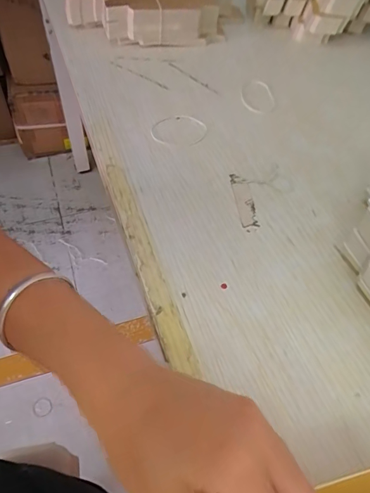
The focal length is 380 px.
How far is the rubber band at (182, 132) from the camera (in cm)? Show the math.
Edges: (151, 129), (207, 129)
Actual span ≈ 6.1 cm
Apparent span = 207 − 151 = 56 px
Distance = focal length × actual span / apparent span = 380 × 6.1 / 56 = 41.4 cm
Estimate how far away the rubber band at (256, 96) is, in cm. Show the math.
Edges: (257, 79), (257, 113)
Actual span ≈ 4.0 cm
Apparent span = 113 − 79 = 34 px
Distance = focal length × actual span / apparent span = 380 × 4.0 / 34 = 44.7 cm
